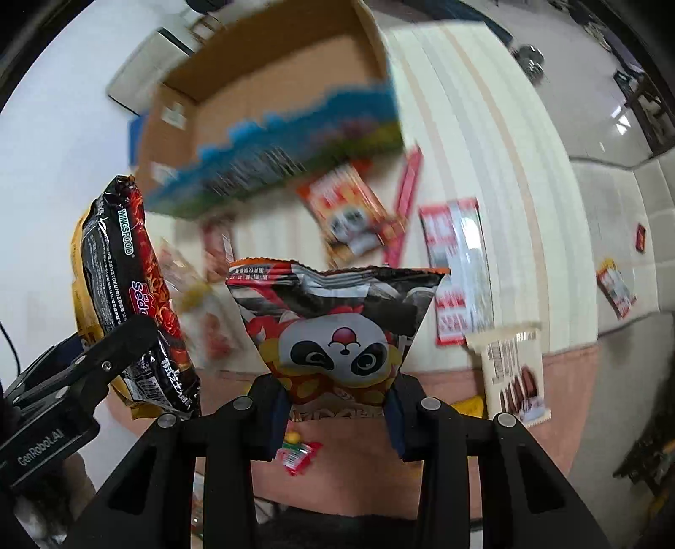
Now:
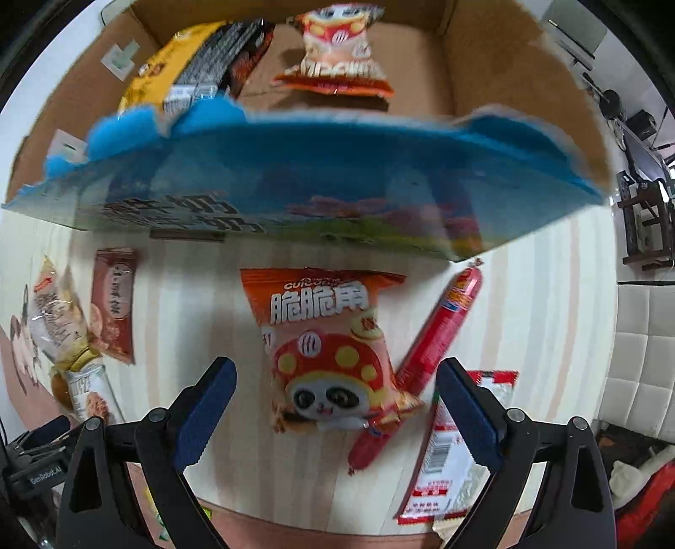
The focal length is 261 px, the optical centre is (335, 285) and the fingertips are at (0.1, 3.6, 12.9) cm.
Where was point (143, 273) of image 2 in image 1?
[239, 221]
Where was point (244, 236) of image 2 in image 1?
[295, 177]
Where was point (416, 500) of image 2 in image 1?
[442, 313]
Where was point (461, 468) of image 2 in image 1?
[465, 277]
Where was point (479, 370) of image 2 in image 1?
[446, 202]
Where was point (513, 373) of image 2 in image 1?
[473, 198]
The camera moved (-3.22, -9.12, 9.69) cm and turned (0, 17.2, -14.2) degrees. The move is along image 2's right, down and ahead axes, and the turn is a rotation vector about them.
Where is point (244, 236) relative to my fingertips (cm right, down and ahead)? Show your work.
Same point in image 1: (295, 177)
Lens distortion: too large to triangulate
Depth by eye ~ 14.6 cm
Right of the camera ~ -5.4 cm
Down from the camera ~ -2.9 cm
Offset = (right, down, depth) - fingertips = (-5.4, -2.9, 14.6) - (0.1, 3.6, 12.9) = (-5.5, -6.5, 1.7) cm
If I closed now, would that point be between the fingertips? no
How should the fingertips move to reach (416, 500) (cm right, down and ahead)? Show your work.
Same point in image 1: (442, 313)
Lens distortion: too large to triangulate
Depth by eye ~ 13.8 cm
Right of the camera ~ 6.0 cm
Down from the camera ~ 16.0 cm
Offset = (right, down, depth) - fingertips = (6.0, 16.0, 13.8) - (0.1, 3.6, 12.9) = (5.9, 12.4, 0.9) cm
If I closed now, would that point be between the fingertips? no
